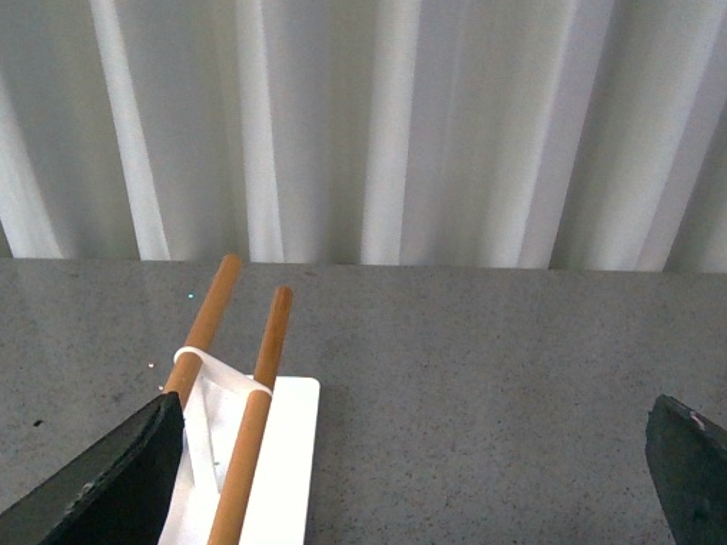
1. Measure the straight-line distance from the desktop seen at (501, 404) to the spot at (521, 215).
The distance is about 26.6 cm.
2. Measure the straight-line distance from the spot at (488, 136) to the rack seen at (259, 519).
The distance is about 48.0 cm.
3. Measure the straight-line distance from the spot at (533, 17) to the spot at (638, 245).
The distance is about 30.8 cm.
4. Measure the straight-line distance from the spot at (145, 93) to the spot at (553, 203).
The distance is about 47.3 cm.
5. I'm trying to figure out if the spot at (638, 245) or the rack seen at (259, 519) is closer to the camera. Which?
Going with the rack seen at (259, 519).
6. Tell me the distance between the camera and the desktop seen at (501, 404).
It's about 50.5 cm away.
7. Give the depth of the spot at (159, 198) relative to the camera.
It's about 65.6 cm away.
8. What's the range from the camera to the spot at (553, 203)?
I'd estimate 68.6 cm.
